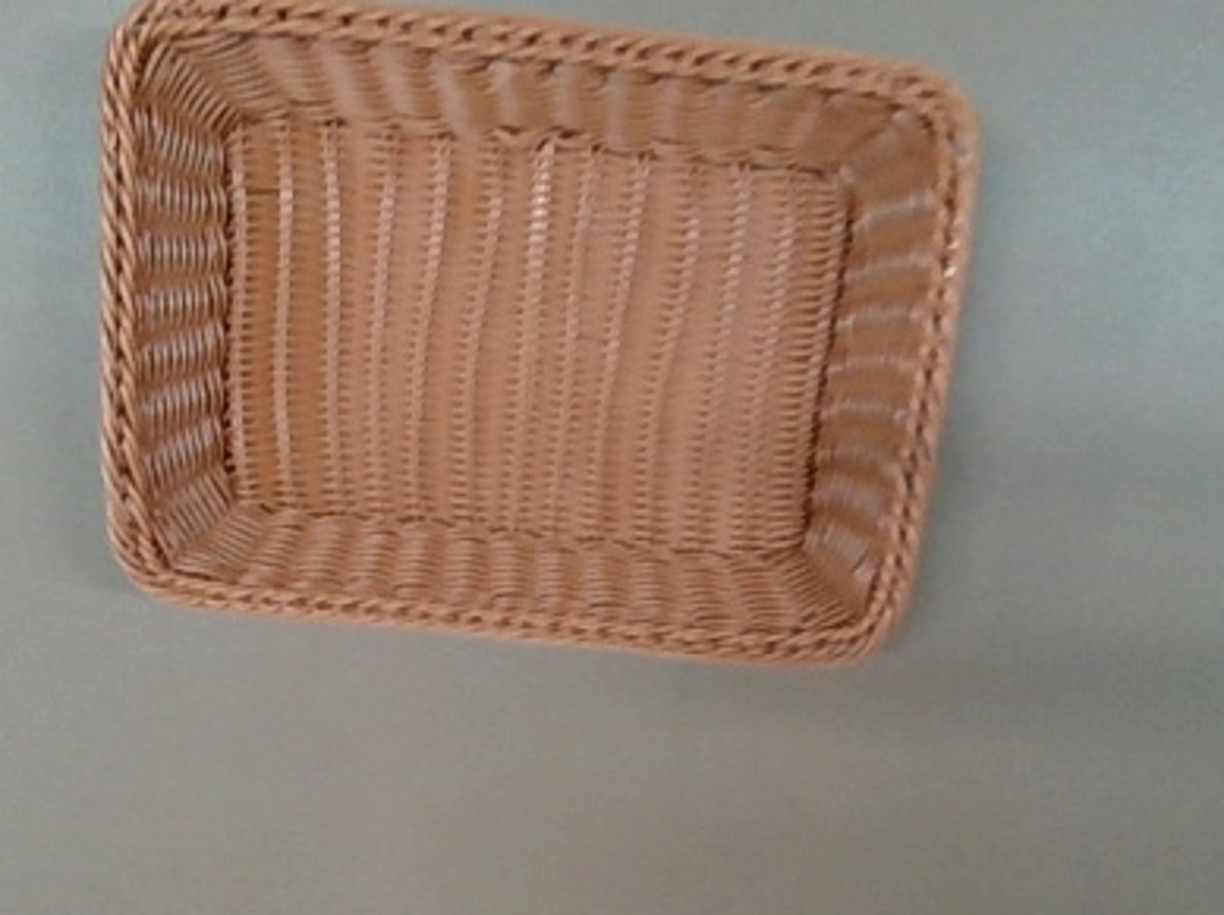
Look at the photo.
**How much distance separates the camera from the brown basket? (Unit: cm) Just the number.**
54.9

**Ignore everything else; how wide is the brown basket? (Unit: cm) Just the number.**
24.2

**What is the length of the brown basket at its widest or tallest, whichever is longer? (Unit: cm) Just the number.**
34.2

